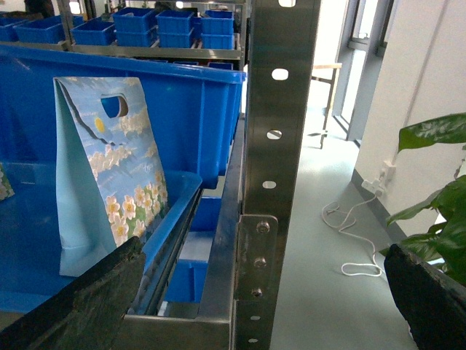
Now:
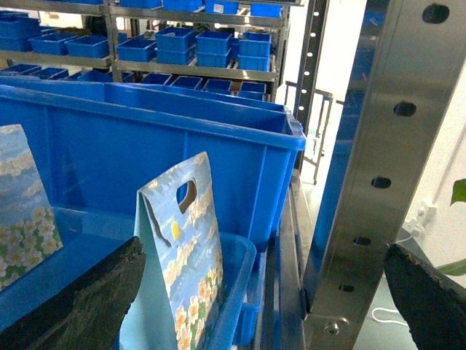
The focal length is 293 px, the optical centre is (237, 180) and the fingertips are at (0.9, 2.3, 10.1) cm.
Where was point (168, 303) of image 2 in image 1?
[97, 187]
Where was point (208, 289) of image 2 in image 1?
[148, 200]
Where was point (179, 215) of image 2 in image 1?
[105, 116]
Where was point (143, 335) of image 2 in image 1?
[82, 227]
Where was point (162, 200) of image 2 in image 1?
[82, 94]
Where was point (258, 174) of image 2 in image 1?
[199, 110]
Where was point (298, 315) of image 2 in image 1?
[234, 219]
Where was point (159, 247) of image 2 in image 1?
[82, 133]
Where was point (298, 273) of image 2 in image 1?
[239, 193]
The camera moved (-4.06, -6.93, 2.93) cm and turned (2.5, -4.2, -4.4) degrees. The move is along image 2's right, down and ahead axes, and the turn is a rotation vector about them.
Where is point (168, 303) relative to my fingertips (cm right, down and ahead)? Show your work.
Same point in image 1: (97, 187)
Lens distortion: small
Corrected for the turn = (97, 187) rotated by (-2.5, 4.2, 4.4) degrees = (122, 190)
Shift in y = 190 − 303 = -113 px
Pixels from centre = 190 − 180 = 10 px
Depth = (focal length × move down − pixels from centre × move ahead) / shift = (293 × (-6.93) − 10 × 2.93) / (-113) = (-2030.49 − 29.3) / (-113) = -2059.79 / (-113) = 18.2 cm
Right of the camera = (x − centre x) × depth / focal length = (168 − 237) × 18.2 / 293 = -4.3 cm
Down from the camera = (y − centre y) × depth / focal length = (303 − 180) × 18.2 / 293 = 7.6 cm
From the fingertips = (right, down, depth) − fingertips = (-4.3, 7.6, 18.2) − (0.9, 2.3, 10.1) = (-5.2, 5.3, 8.1) cm
Would closing now pinch that exact spot? no
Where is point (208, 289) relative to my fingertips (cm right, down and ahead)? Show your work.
Same point in image 1: (148, 200)
Lens distortion: small
Corrected for the turn = (148, 200) rotated by (-2.5, 4.2, 4.4) degrees = (169, 206)
Shift in y = 206 − 289 = -83 px
Pixels from centre = 206 − 180 = 26 px
Depth = (focal length × move down − pixels from centre × move ahead) / shift = (293 × (-6.93) − 26 × 2.93) / (-83) = (-2030.49 − 76.18) / (-83) = -2106.67 / (-83) = 25.4 cm
Right of the camera = (x − centre x) × depth / focal length = (208 − 237) × 25.4 / 293 = -2.5 cm
Down from the camera = (y − centre y) × depth / focal length = (289 − 180) × 25.4 / 293 = 9.4 cm
From the fingertips = (right, down, depth) − fingertips = (-2.5, 9.4, 25.4) − (0.9, 2.3, 10.1) = (-3.4, 7.1, 15.3) cm
Would closing now pinch that exact spot? no
